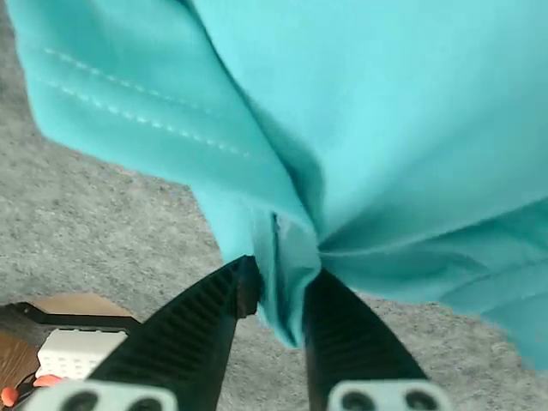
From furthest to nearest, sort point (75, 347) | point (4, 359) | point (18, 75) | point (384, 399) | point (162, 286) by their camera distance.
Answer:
point (4, 359) > point (75, 347) > point (162, 286) > point (18, 75) > point (384, 399)

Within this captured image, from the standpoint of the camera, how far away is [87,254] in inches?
6.97

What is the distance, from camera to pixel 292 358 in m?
0.193

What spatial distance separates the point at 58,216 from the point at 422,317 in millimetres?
156

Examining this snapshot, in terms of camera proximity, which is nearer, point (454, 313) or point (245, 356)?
point (454, 313)

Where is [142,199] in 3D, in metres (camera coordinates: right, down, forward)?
(-0.050, -0.002, 0.147)

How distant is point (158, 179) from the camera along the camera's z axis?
13.9cm

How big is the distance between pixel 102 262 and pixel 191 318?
9.8cm

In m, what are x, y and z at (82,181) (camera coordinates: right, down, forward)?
(-0.072, -0.009, 0.147)

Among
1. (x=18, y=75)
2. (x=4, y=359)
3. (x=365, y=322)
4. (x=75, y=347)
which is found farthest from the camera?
(x=4, y=359)

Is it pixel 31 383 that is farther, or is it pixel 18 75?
pixel 31 383

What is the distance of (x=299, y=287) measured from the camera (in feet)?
0.389

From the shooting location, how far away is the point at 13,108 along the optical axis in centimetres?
13.2

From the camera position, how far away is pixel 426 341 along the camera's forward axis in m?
0.168

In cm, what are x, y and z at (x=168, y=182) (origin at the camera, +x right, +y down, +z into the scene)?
(-3.8, -0.8, 13.9)

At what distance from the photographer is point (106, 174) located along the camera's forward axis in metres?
0.143

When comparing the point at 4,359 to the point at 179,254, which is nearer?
the point at 179,254

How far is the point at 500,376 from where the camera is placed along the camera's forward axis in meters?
0.174

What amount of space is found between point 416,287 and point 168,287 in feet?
0.359

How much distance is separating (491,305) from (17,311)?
24.6 centimetres

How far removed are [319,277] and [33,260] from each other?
14.4cm

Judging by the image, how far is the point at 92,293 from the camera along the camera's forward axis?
197 mm

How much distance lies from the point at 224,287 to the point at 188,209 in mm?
44
